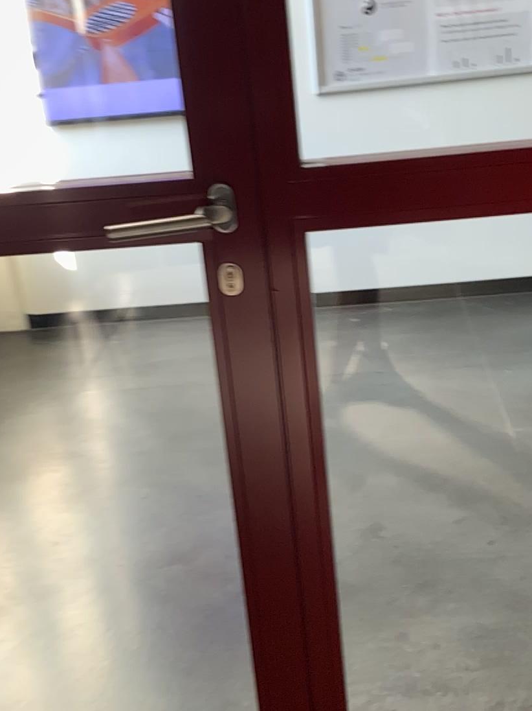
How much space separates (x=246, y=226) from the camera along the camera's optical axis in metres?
1.45

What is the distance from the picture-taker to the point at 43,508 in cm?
290

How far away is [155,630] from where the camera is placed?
231 centimetres

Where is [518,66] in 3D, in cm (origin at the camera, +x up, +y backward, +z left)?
(108, -392, -95)

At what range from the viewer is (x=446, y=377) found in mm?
3491

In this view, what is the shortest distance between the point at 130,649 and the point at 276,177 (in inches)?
49.0

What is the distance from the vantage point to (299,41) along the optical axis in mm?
3904

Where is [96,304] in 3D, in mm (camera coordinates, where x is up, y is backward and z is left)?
(211, -4336, 704)

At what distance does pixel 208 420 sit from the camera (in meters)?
3.40

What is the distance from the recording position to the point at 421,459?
9.68 feet

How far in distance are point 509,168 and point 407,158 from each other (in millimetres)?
139

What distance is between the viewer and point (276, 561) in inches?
64.7

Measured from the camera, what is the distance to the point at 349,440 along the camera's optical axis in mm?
3122

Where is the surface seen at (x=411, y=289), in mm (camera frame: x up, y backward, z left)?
(271, -4284, -603)

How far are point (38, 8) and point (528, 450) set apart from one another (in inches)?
96.0

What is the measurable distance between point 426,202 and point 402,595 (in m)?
1.20

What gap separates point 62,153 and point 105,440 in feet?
4.38
